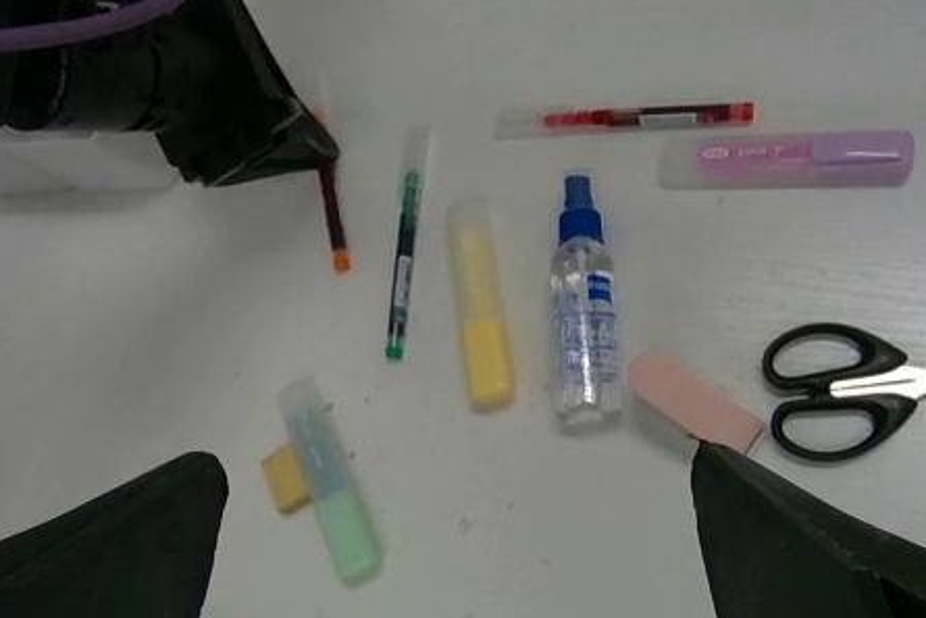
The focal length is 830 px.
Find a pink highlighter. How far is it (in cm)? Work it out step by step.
Pixel: (852, 157)
Edge pixels: (660, 161), (912, 158)
Apparent size = sqrt((912 - 660)**2 + (161 - 158)**2) = 252 px
Physical size ~ 11.9 cm
Depth = focal length * physical size / apparent size = 830 * 11.9 / 252 = 39.2 cm
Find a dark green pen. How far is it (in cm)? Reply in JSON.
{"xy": [419, 138], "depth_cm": 49.4}
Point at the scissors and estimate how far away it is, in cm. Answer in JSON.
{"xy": [881, 388], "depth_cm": 36.6}
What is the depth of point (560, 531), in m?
0.404
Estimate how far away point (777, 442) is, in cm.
37.8
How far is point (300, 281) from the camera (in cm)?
49.8
